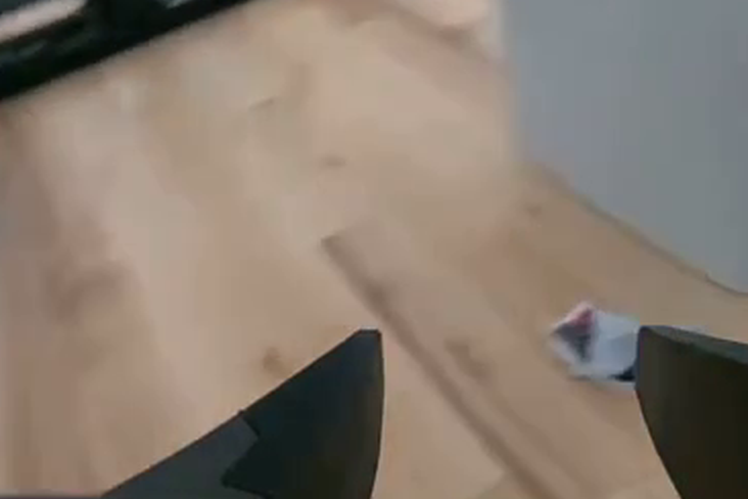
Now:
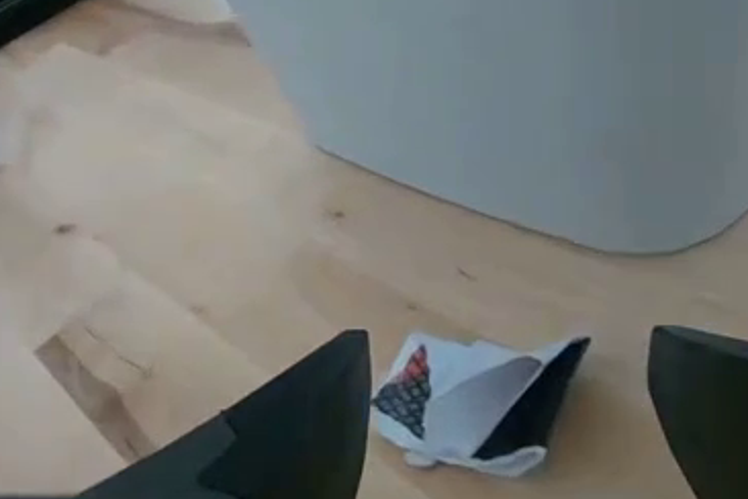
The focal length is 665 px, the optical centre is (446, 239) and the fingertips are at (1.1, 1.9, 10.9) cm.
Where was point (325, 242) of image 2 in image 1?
[520, 228]
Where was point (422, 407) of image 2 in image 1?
[585, 343]
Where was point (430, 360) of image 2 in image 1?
[594, 319]
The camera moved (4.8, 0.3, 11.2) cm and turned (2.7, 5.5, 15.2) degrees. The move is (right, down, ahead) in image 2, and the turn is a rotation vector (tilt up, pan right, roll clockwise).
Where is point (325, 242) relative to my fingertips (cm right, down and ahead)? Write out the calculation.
Match in image 1: (520, 228)
Lens distortion: small
Without the rotation = (520, 228) rotated by (-2.7, -5.5, -15.2) degrees = (455, 248)
Disparity in x = 455 - 325 = 130 px
Pixels from centre = 455 - 446 = 9 px
Depth = (focal length * move right - pixels from centre * move ahead) / disparity = (665 * 4.8 - 9 * 11.2) / 130 = (3192 - 100.8) / 130 = 3091.2 / 130 = 23.8 cm
Right of the camera = (x - centre x) * depth / focal length = (325 - 446) * 23.8 / 665 = -4.3 cm
Down from the camera = (y - centre y) * depth / focal length = (242 - 239) * 23.8 / 665 = 0.1 cm
From the fingertips = (right, down, depth) - fingertips = (-4.3, 0.1, 23.8) - (1.1, 1.9, 10.9) = (-5.4, -1.8, 12.9) cm
Between the fingers? no
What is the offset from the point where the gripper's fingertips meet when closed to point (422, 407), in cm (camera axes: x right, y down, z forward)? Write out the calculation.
Match in image 1: (585, 343)
Lens distortion: small
Without the rotation = (585, 343) rotated by (-2.7, -5.5, -15.2) degrees = (547, 341)
Disparity in x = 547 - 422 = 125 px
Pixels from centre = 547 - 446 = 101 px
Depth = (focal length * move right - pixels from centre * move ahead) / disparity = (665 * 4.8 - 101 * 11.2) / 125 = (3192 - 1131.2) / 125 = 2060.8 / 125 = 16.5 cm
Right of the camera = (x - centre x) * depth / focal length = (422 - 446) * 16.5 / 665 = -0.6 cm
Down from the camera = (y - centre y) * depth / focal length = (407 - 239) * 16.5 / 665 = 4.2 cm
From the fingertips = (right, down, depth) - fingertips = (-0.6, 4.2, 16.5) - (1.1, 1.9, 10.9) = (-1.7, 2.3, 5.6) cm
Between the fingers? no
